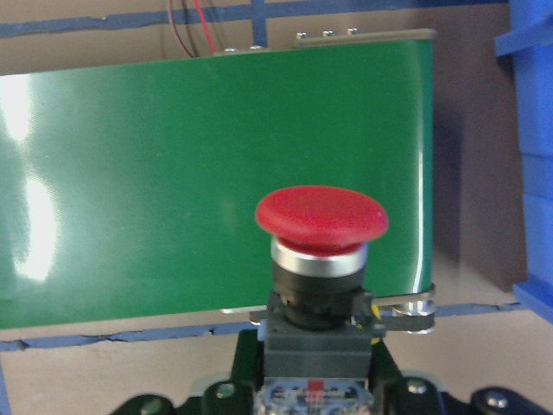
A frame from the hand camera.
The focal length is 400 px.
I need the length of the red button. No need to be exact.
=> 4 cm
